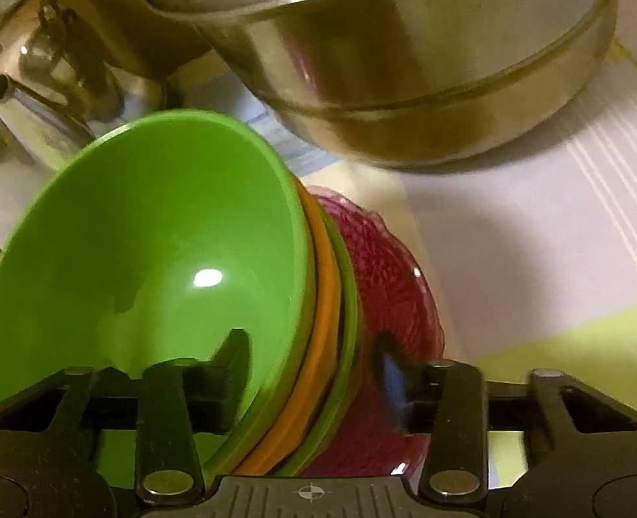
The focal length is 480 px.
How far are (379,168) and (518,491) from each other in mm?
259

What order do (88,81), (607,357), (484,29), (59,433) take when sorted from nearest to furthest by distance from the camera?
(59,433)
(484,29)
(607,357)
(88,81)

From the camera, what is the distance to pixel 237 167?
0.552ft

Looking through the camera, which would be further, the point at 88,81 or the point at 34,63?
the point at 88,81

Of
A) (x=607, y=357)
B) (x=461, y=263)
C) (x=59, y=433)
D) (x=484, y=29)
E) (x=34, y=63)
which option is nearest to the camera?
(x=59, y=433)

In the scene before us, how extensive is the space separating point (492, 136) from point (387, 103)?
6.3 centimetres

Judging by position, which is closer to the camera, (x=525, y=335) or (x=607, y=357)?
(x=607, y=357)

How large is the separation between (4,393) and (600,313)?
26.5cm

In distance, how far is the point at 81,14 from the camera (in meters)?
0.310

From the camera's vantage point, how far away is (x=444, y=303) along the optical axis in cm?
24.5

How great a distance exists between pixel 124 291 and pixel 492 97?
0.193 meters

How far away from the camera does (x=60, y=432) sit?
0.221ft

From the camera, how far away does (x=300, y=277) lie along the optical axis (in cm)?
11.7

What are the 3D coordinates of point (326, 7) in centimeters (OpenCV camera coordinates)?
(0.3, -9.2, 16.2)

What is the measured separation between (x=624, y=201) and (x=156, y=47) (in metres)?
0.415

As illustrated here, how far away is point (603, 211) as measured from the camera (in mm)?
224

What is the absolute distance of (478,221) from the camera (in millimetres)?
255

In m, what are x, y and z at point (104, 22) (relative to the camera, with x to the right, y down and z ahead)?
(-0.173, -0.189, 0.333)

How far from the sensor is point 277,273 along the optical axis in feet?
0.574

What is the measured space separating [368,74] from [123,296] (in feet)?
0.481

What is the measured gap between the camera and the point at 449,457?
6.6 centimetres

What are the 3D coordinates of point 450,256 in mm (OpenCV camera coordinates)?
(71, -1, 254)

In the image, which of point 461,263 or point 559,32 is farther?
point 461,263
